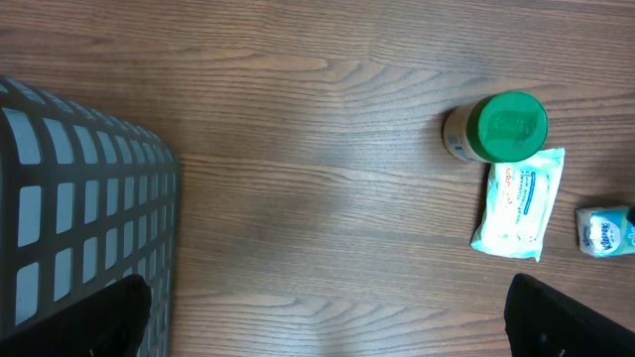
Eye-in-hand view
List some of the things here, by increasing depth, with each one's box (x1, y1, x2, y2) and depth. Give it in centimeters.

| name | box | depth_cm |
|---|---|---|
| gray plastic basket | [0, 77, 180, 356] | 18.8 |
| jar with green lid | [444, 91, 548, 163] | 29.2 |
| small blue white package | [576, 206, 635, 258] | 34.8 |
| small blue white package | [471, 148, 565, 262] | 35.4 |

